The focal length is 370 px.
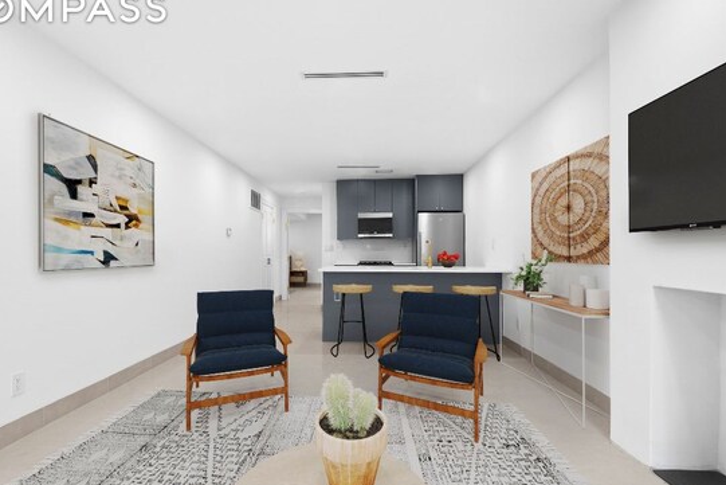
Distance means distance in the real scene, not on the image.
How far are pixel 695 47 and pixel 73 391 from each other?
4.59 meters

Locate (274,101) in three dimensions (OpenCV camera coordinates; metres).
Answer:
(-0.91, -1.44, 3.80)

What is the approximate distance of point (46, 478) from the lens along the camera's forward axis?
6.37 ft

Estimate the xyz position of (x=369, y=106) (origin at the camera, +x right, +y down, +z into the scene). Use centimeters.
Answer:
(7, -143, 395)

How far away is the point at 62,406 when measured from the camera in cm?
268

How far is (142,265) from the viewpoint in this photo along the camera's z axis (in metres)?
3.66

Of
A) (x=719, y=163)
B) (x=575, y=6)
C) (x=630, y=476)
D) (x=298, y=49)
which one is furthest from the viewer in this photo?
(x=298, y=49)

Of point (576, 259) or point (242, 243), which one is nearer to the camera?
point (576, 259)

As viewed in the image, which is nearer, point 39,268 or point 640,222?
point 640,222

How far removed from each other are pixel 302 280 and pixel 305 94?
371 inches

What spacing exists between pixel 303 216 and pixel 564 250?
1005cm

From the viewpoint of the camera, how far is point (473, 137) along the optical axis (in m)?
5.03

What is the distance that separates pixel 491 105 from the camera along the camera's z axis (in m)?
3.97

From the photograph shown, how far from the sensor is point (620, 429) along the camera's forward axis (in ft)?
7.70

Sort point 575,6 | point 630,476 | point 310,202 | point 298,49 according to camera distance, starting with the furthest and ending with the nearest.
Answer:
point 310,202 > point 298,49 > point 575,6 > point 630,476

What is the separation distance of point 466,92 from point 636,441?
10.1 feet

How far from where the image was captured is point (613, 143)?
249 centimetres

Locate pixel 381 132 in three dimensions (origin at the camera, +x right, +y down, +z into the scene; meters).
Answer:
(0.24, -1.40, 4.76)

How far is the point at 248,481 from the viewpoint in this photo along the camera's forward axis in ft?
4.25

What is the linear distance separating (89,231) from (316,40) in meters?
2.38

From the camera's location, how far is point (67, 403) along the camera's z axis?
273 cm

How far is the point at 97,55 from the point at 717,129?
13.3 ft

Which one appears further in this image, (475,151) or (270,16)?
(475,151)
